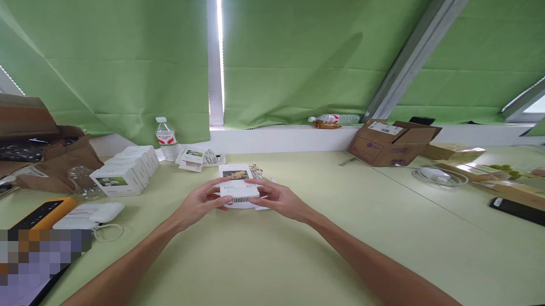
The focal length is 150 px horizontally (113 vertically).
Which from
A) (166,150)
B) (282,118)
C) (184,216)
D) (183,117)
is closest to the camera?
(184,216)

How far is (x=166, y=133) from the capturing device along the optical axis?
1.517 feet

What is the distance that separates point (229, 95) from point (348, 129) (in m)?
0.527

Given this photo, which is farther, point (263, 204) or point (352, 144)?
point (352, 144)

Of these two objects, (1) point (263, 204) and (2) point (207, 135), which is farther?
(2) point (207, 135)

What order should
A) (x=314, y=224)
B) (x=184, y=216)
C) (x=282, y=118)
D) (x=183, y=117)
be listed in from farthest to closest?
(x=282, y=118) > (x=183, y=117) > (x=314, y=224) > (x=184, y=216)

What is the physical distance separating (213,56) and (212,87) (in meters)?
0.117

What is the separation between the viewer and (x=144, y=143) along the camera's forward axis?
0.456 m

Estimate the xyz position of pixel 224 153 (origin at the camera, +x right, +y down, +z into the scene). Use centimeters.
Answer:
(-20.4, 0.1, 59.8)

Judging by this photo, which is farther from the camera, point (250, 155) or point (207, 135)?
point (250, 155)

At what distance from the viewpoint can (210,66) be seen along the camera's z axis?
47.9 centimetres

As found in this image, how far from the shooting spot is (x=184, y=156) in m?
0.481

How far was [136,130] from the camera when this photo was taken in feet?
1.406

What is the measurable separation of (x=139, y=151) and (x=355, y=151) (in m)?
0.845

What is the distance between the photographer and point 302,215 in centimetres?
28.6

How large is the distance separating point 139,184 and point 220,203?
0.955 feet

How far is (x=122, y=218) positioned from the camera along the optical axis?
28.0 cm

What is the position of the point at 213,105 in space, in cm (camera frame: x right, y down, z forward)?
(-23.4, -24.6, 55.8)

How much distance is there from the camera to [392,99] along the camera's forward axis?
0.757 meters

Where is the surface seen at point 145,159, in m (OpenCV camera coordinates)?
(-0.398, 0.029, 0.397)

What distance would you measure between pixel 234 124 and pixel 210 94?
176 millimetres

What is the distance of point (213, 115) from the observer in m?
0.577

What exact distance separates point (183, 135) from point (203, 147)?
3.87 inches
